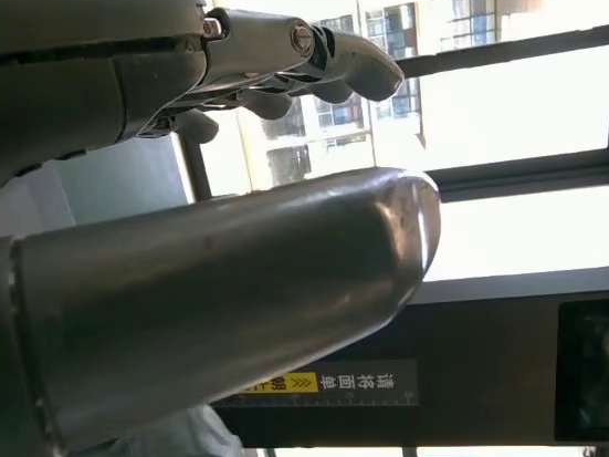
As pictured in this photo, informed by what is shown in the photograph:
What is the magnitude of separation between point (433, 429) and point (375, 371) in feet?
0.256

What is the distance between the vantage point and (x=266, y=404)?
0.447 metres

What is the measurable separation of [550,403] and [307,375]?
0.200 m

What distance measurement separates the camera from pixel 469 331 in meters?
0.388

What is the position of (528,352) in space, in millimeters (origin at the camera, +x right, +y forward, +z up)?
(176, 386, -98)

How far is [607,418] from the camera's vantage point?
39.4 cm

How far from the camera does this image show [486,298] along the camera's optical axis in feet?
1.237

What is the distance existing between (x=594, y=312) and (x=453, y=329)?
100 millimetres

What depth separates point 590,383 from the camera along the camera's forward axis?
0.386 meters

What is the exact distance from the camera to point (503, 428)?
41.5 centimetres

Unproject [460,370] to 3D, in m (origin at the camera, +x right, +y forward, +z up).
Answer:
(0.128, 0.402, -0.117)

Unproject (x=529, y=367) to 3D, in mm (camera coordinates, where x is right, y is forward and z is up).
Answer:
(179, 390, -111)

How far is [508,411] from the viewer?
0.408 metres

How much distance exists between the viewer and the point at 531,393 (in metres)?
0.398

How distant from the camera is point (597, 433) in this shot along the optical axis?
0.399 m
